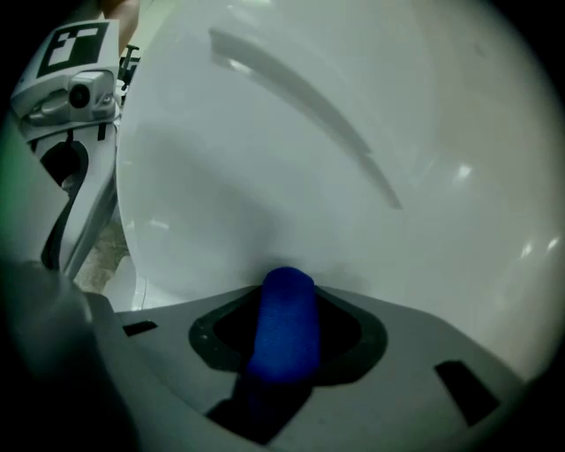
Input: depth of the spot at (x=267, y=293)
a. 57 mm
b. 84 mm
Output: b
